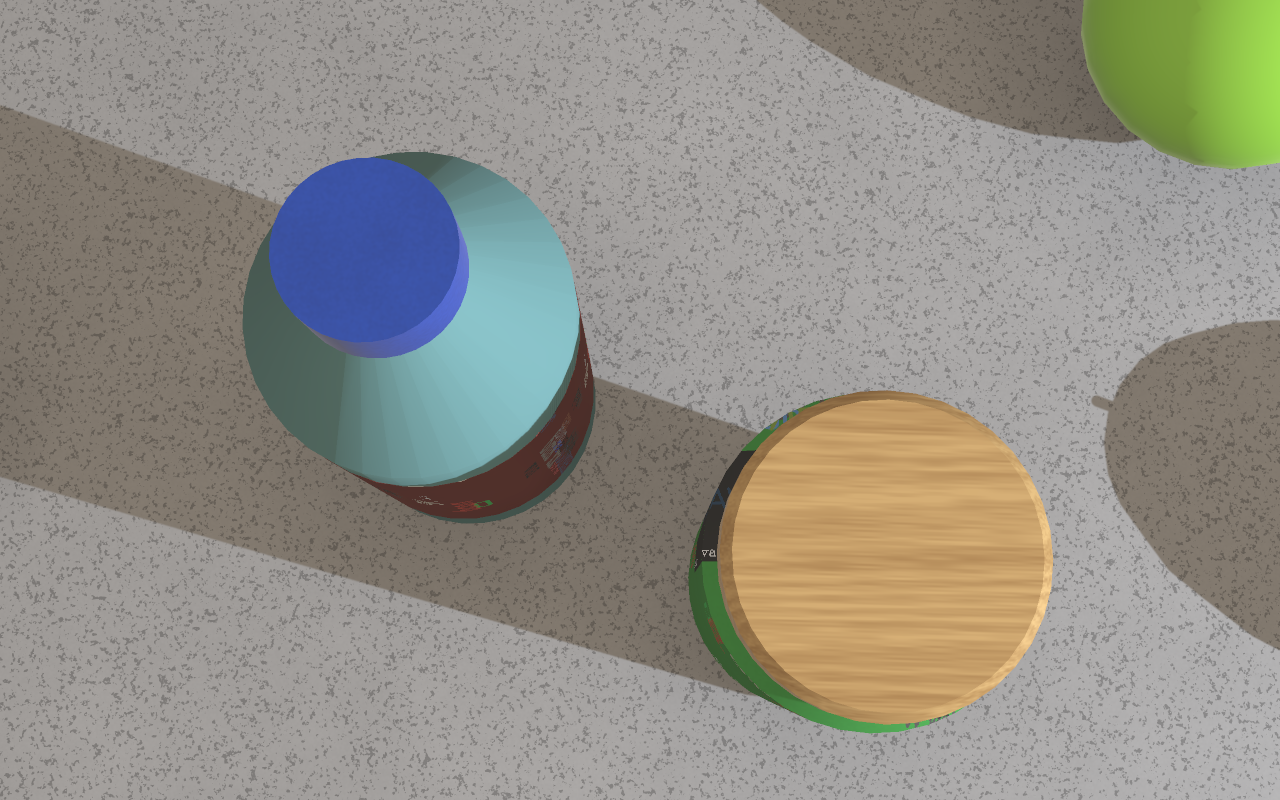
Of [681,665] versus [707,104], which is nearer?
[681,665]

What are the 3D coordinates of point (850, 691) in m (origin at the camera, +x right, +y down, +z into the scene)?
(0.036, 0.049, 0.251)

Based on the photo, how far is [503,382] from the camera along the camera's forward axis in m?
0.264

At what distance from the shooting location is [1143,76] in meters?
0.344

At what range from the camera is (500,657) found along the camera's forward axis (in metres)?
0.368

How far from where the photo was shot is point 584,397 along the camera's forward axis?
1.081 ft

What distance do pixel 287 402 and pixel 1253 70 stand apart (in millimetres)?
221

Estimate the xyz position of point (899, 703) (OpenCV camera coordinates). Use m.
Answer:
(0.044, 0.051, 0.251)

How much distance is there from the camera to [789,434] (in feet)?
0.847

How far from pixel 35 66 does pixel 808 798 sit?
10.86 inches

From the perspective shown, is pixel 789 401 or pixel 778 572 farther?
pixel 789 401

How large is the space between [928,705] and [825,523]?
35mm

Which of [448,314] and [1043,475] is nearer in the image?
[448,314]

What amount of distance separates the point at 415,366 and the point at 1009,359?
0.606 feet

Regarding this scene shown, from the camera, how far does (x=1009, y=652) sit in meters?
0.252

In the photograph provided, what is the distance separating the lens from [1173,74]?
338 millimetres

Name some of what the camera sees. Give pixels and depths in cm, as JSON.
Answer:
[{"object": "bottle", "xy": [423, 334], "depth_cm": 23.8}]

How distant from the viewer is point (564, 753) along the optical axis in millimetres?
364
